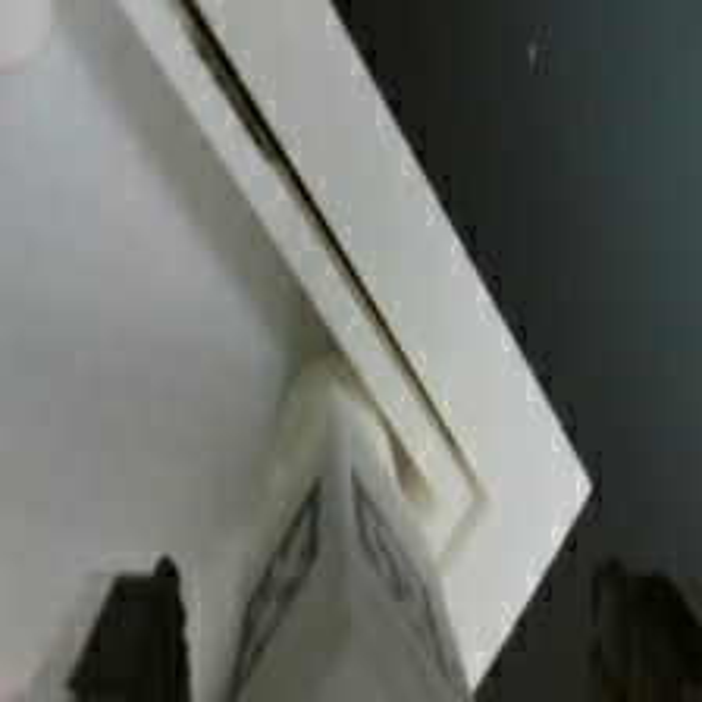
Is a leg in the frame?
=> Yes
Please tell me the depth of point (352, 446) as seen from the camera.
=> 87 mm
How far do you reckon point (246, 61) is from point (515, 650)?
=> 132 mm
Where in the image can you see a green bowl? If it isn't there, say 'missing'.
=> missing
